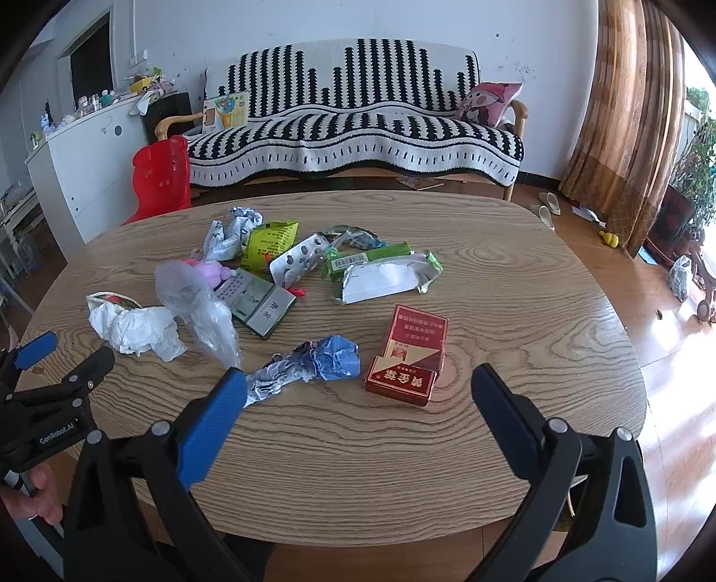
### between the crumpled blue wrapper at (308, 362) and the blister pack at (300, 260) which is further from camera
The blister pack.

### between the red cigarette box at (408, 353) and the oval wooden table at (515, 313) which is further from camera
The oval wooden table.

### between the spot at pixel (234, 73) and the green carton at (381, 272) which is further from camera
The spot at pixel (234, 73).

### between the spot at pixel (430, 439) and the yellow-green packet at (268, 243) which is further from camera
The yellow-green packet at (268, 243).

